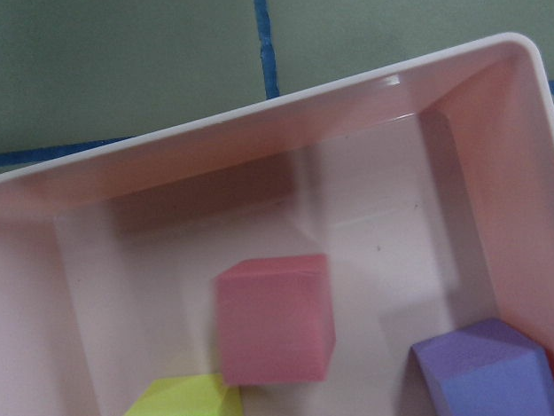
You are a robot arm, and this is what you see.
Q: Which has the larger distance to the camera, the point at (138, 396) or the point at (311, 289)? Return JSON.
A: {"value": "point at (138, 396)"}
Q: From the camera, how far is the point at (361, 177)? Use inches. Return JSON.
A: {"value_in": 11.6}
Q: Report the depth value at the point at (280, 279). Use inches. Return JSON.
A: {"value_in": 9.2}
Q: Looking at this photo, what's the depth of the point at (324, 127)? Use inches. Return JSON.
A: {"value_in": 10.3}
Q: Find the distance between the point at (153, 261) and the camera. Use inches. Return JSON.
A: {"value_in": 12.1}
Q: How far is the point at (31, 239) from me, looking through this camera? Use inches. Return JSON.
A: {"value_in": 11.5}
